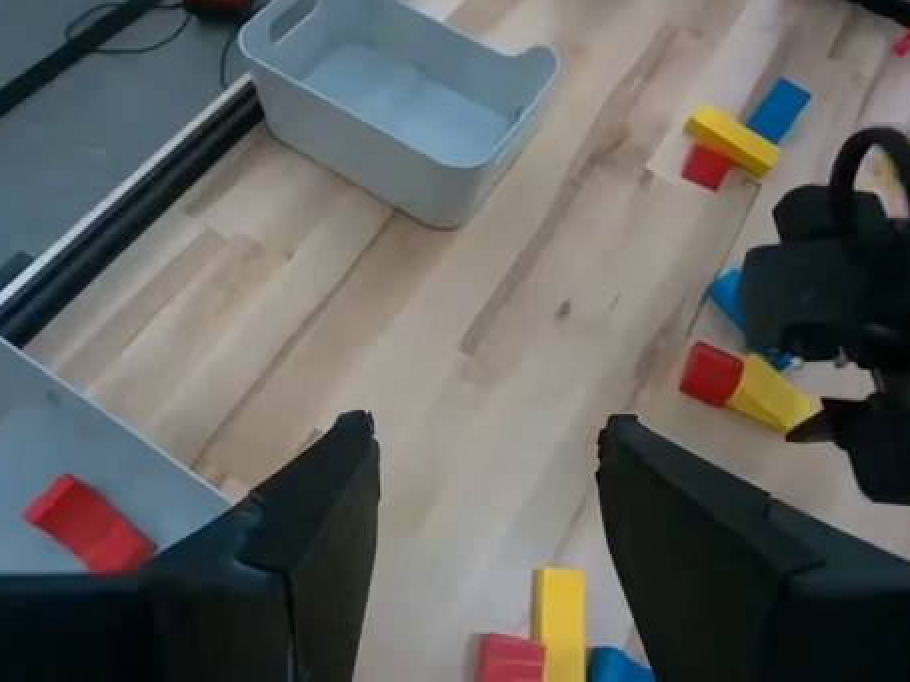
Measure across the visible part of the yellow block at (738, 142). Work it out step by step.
Real span ≈ 7.4 cm
Endpoints: (694, 114), (773, 165)
Span in pixels = √((773 - 694)² + (165 - 114)²) = 94 px
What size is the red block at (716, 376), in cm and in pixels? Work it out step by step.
Real span ≈ 3.4 cm
Endpoints: (686, 364), (736, 385)
Span in pixels = √((736 - 686)² + (385 - 364)²) = 54 px
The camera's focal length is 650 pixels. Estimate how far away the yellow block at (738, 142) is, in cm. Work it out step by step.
Distance = focal length · real span / span in pixels = 650 · 7.4 / 94 = 51.2 cm
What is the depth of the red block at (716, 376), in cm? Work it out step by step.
Distance = focal length · real span / span in pixels = 650 · 3.4 / 54 = 40.9 cm
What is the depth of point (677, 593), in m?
0.08
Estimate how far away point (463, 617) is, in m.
0.36
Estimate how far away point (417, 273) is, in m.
0.46
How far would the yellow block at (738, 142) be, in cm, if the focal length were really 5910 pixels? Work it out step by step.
Distance = focal length · real span / span in pixels = 5910 · 7.4 / 94 = 465.3 cm
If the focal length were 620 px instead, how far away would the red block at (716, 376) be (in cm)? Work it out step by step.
Distance = focal length · real span / span in pixels = 620 · 3.4 / 54 = 39.0 cm
